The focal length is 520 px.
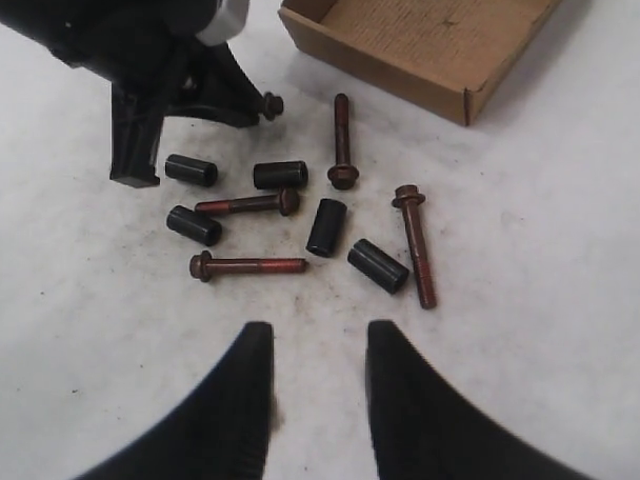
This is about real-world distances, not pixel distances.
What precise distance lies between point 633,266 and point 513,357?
8.0 centimetres

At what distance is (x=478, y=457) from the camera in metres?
0.068

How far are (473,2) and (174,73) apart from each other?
0.226m

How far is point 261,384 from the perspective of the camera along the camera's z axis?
0.095 meters

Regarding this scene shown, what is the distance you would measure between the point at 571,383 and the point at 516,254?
72 mm

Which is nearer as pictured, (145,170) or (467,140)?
(145,170)

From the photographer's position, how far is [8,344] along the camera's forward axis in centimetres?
36.5

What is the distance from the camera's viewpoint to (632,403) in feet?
0.846

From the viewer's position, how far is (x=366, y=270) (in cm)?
30.4

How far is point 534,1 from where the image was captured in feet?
1.146

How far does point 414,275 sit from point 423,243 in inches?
0.77

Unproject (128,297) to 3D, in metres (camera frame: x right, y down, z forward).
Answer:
(-0.129, 0.039, 0.353)

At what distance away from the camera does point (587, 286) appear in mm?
281

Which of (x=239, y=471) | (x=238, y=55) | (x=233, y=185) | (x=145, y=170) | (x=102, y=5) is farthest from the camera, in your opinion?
(x=238, y=55)

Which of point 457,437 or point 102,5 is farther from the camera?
point 102,5

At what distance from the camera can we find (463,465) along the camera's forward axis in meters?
0.066

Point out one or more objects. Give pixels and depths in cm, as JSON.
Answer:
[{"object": "loose bolts", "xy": [340, 143], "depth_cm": 34.0}]

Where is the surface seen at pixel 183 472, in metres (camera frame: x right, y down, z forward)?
(-0.016, 0.028, 0.064)
